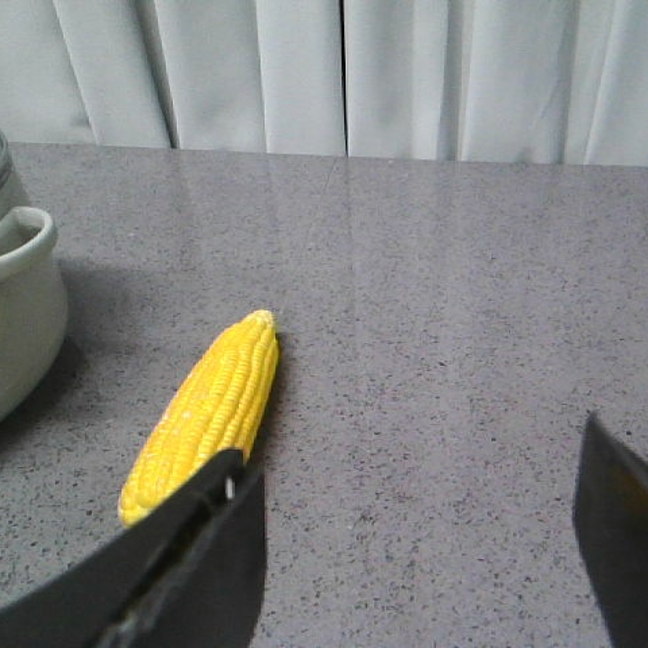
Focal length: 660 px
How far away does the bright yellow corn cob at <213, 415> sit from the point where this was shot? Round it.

35 cm

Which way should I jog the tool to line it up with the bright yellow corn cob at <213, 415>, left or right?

left

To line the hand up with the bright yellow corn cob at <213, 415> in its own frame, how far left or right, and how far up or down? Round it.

left 10 cm / down 10 cm

